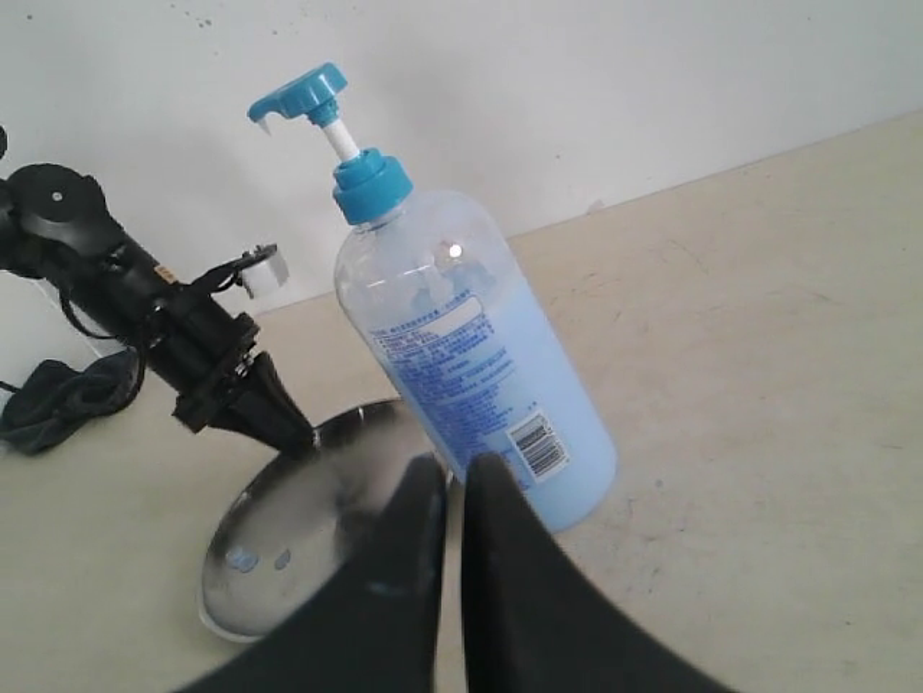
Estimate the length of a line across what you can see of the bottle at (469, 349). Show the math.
Actual size ≈ 25.8 cm
Opposite edges: (302, 77), (576, 522)
Apparent size = sqrt((576 - 302)^2 + (522 - 77)^2) = 523 px
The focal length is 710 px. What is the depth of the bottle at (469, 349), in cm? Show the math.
Distance = focal length * actual size / apparent size = 710 * 25.8 / 523 = 35.0 cm
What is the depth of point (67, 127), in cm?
85.8
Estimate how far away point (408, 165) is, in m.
0.736
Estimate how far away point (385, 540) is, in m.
0.087
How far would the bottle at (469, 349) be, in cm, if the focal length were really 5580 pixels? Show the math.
Distance = focal length * actual size / apparent size = 5580 * 25.8 / 523 = 275.3 cm
